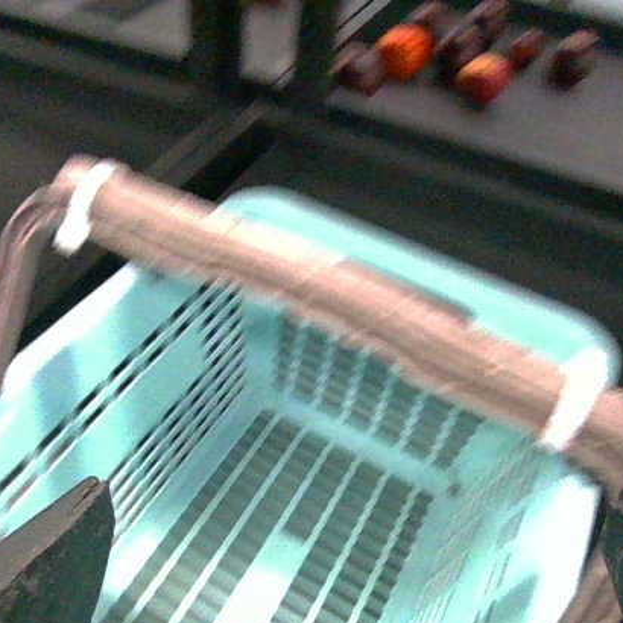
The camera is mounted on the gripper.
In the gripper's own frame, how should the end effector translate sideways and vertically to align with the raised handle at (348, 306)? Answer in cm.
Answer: 0.7 cm to the right, 2.5 cm down
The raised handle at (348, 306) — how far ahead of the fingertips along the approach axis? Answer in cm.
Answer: 13.0 cm
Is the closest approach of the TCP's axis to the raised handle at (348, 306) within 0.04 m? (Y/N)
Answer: Y
